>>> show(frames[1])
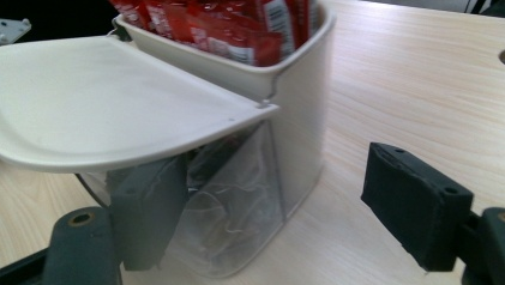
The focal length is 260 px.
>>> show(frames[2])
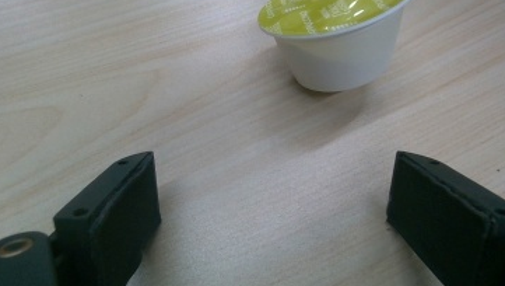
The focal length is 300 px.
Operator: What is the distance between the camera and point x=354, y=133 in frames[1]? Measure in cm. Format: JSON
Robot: {"result_cm": 25.3}
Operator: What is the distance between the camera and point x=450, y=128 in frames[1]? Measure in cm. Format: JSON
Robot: {"result_cm": 23.5}
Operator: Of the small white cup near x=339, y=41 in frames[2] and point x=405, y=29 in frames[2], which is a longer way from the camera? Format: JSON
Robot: {"result": "point x=405, y=29 in frames[2]"}
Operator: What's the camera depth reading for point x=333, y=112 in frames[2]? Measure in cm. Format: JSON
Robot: {"result_cm": 13.2}
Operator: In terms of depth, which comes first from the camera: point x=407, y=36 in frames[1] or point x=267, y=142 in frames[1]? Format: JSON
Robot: {"result": "point x=267, y=142 in frames[1]"}
